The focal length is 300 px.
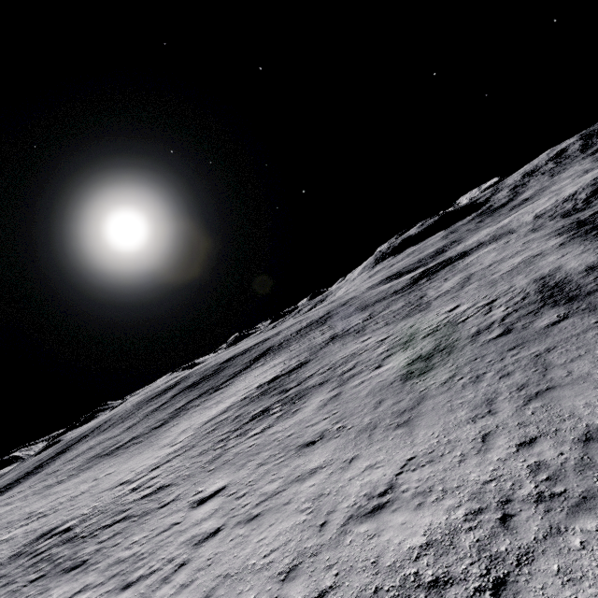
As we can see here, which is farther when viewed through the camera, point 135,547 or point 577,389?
point 135,547

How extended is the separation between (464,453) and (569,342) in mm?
6550

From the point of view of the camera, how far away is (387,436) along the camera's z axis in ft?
34.2

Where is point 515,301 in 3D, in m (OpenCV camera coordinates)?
(12.59, 0.14, 17.41)

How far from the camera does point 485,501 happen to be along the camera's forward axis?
238 inches

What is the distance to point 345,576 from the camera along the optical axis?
5.82 metres

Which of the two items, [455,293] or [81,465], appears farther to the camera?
[81,465]

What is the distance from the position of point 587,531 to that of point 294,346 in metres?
40.1

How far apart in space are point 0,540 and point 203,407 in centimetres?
1807

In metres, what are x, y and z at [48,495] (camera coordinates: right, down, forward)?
(-24.58, 19.27, 29.30)

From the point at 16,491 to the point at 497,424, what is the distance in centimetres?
5917

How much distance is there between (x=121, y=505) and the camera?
16609 millimetres

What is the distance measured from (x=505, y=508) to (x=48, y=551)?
67.0 ft

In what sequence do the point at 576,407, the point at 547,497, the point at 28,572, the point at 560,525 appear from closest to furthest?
the point at 560,525, the point at 547,497, the point at 576,407, the point at 28,572

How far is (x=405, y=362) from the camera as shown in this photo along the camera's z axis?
17.0m

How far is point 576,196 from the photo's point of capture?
134ft

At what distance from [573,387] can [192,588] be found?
1136cm

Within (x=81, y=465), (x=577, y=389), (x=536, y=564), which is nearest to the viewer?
(x=536, y=564)

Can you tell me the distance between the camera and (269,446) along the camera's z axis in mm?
14828

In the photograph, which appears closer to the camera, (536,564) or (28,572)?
(536,564)

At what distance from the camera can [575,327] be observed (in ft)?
37.5

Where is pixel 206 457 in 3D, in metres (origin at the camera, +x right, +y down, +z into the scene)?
(-5.50, 9.46, 17.86)

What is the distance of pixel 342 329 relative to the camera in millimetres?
38062
